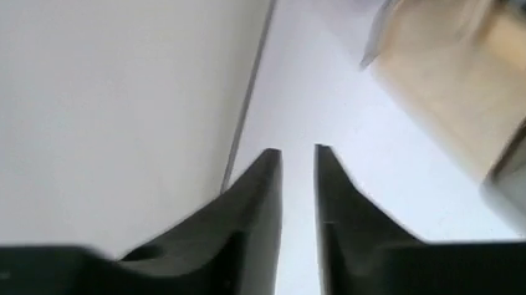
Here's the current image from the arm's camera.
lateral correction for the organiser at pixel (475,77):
96 mm to the right
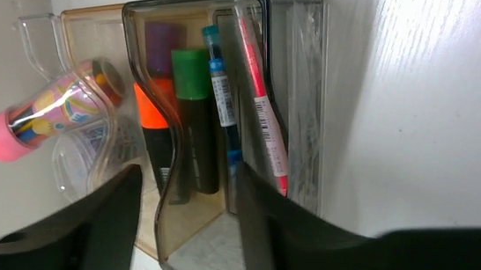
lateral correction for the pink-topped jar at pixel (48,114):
113 mm to the left
